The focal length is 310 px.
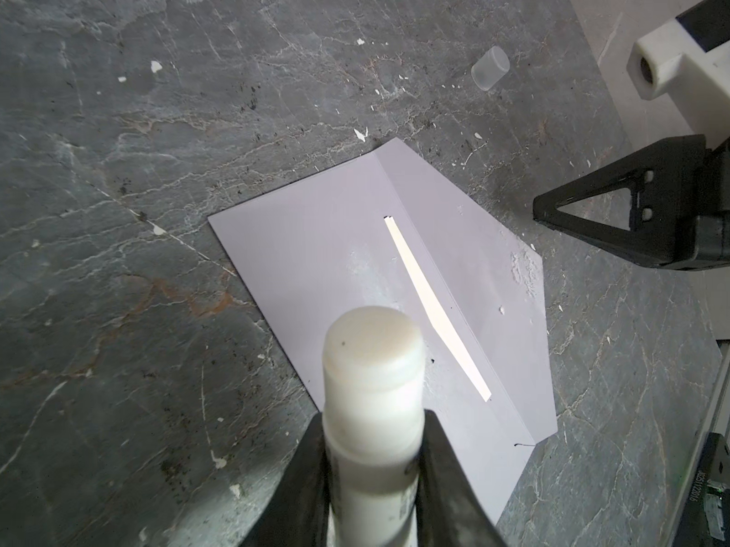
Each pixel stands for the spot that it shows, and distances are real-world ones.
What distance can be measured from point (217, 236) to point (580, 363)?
0.299m

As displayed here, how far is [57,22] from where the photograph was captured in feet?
0.433

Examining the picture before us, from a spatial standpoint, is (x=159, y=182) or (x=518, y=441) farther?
(x=518, y=441)

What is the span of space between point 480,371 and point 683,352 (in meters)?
0.373

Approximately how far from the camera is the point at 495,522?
187 millimetres

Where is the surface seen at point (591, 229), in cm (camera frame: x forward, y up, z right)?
(19.2, 2.7, 14.7)

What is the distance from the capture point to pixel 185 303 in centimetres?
13.4

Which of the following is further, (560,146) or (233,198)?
(560,146)

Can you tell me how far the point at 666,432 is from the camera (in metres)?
0.313

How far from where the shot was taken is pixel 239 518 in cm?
12.9

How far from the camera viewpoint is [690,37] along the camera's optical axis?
0.165m

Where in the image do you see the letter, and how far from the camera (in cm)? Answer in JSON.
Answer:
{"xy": [435, 308], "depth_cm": 19.8}

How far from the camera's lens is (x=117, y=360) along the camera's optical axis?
12.0 cm

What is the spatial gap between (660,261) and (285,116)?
229mm

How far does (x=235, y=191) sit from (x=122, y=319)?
70 mm

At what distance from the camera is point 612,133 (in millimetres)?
432

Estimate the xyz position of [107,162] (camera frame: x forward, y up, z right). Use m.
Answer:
(0.131, 0.044, -0.109)

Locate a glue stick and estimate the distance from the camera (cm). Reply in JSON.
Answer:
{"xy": [373, 360], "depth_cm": 6.2}
